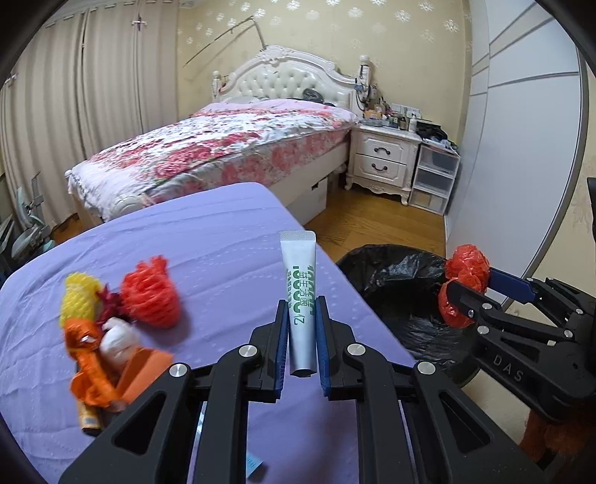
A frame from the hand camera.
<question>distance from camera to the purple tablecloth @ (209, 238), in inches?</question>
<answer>10.9in</answer>
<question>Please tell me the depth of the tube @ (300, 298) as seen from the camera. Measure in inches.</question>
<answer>4.7in</answer>
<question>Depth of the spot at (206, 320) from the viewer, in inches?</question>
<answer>7.3in</answer>
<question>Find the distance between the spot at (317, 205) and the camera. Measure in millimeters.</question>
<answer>1463mm</answer>
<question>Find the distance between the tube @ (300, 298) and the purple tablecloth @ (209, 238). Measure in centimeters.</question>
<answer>20.1cm</answer>
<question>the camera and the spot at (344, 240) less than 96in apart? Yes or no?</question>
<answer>yes</answer>
